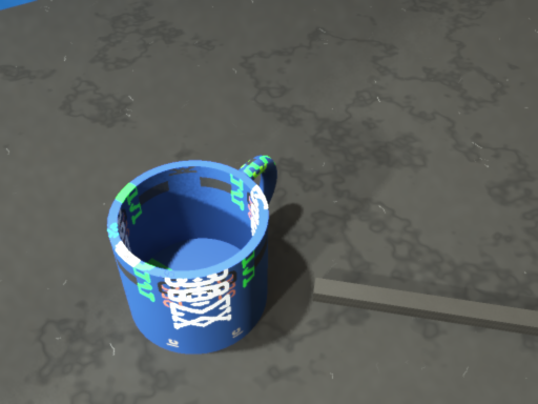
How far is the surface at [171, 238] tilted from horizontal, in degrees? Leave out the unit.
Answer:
88
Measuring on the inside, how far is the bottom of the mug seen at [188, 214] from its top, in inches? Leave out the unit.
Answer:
2
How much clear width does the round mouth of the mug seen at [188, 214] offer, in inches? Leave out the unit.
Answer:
3
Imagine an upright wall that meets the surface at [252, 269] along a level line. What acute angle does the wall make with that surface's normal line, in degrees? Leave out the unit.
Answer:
90
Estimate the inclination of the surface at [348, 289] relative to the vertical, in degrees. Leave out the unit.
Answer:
90
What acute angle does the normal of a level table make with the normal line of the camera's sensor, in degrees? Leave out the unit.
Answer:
44
